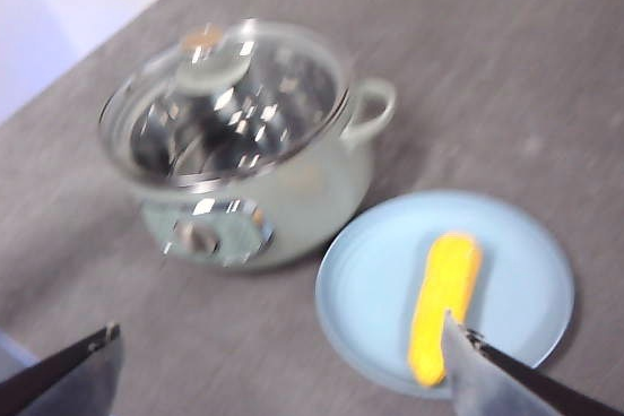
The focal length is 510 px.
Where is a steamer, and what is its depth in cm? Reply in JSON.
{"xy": [253, 140], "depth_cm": 56.0}
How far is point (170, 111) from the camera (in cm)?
53.0
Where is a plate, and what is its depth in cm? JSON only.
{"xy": [367, 297], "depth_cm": 45.0}
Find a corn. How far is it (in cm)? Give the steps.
Pixel: (444, 302)
Opposite edges: (416, 302), (465, 315)
Size in the image = √((465 - 416)² + (315 - 302)²) = 51 px
True size ≈ 3.8 cm
Depth = focal length · true size / size in the image = 510 · 3.8 / 51 = 38.0 cm
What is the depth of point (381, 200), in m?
0.521
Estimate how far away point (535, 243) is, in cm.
42.8
